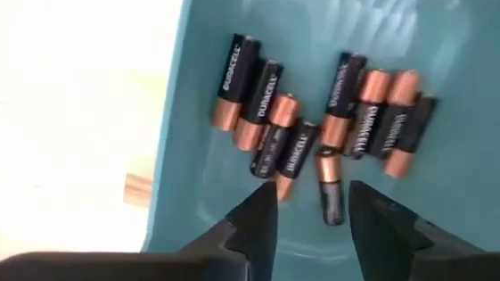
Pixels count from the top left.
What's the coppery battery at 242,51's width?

Looks like 1.4 cm.

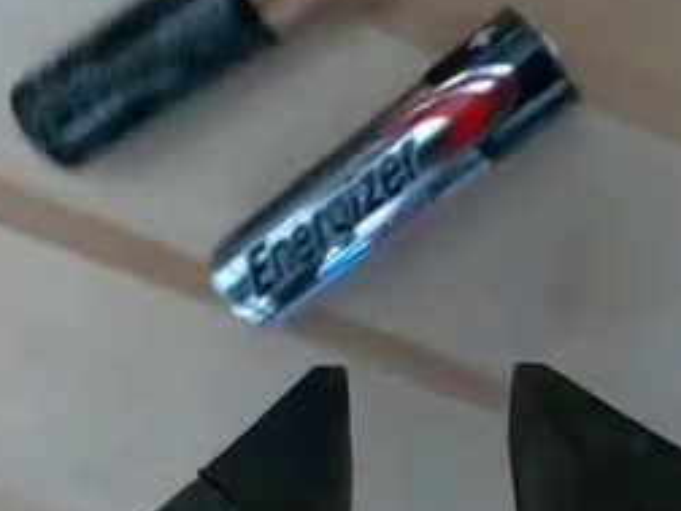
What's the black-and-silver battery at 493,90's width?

Looks like 1.1 cm.

